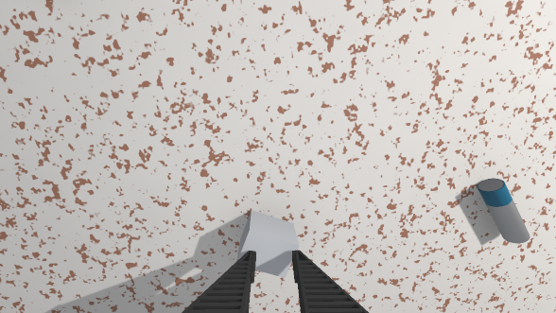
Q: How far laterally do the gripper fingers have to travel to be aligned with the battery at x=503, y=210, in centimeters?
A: Right: 20.2 centimeters.
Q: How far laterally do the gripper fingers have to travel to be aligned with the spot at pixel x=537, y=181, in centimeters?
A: Right: 25.0 centimeters.
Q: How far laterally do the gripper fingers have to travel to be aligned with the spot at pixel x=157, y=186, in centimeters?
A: Left: 9.9 centimeters.
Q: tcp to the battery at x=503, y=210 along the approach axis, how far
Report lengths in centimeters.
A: 3.2 centimeters.
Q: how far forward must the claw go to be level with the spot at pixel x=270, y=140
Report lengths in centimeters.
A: 4.4 centimeters.
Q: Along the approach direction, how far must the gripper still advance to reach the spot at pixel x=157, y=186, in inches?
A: 1.4 inches.
